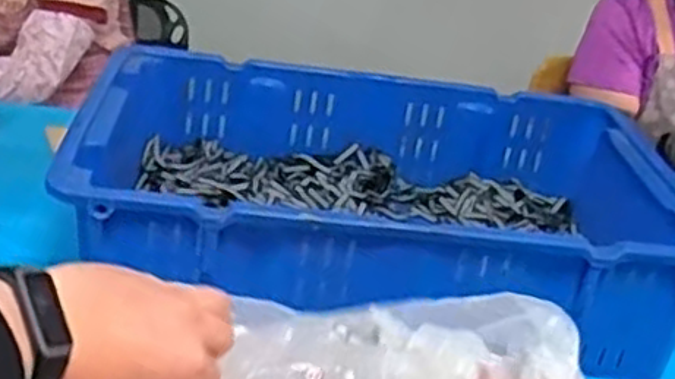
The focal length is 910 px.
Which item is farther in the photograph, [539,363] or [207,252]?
[207,252]

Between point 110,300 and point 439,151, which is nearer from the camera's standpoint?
point 110,300

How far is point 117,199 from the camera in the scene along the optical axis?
796 mm

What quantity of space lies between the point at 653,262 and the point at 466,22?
1.85 meters

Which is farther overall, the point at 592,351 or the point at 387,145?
the point at 387,145

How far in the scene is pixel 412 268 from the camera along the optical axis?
860 mm

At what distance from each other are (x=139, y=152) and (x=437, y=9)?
1.60 meters

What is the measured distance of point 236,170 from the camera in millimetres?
1154

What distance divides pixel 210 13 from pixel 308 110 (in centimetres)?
145.9

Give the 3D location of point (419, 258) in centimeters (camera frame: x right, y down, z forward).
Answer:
(7.8, 6.5, 85.4)

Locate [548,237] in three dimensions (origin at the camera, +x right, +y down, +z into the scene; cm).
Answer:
(19.7, 4.5, 84.4)

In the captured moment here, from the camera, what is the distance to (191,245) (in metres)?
0.82

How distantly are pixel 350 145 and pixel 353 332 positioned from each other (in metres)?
0.63

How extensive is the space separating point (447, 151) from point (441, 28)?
145.9 centimetres

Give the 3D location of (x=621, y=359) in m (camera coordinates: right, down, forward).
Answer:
(0.286, 0.171, 0.904)

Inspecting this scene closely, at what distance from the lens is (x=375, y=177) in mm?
1208

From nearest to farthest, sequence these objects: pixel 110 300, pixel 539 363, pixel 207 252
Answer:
pixel 110 300
pixel 539 363
pixel 207 252

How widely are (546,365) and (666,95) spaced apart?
3.579ft

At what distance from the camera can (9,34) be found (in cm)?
151.2

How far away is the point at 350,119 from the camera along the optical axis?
1.22 meters

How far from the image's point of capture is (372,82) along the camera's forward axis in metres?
1.20

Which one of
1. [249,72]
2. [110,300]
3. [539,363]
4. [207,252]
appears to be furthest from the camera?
[249,72]

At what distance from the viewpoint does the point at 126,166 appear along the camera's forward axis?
1.16 m
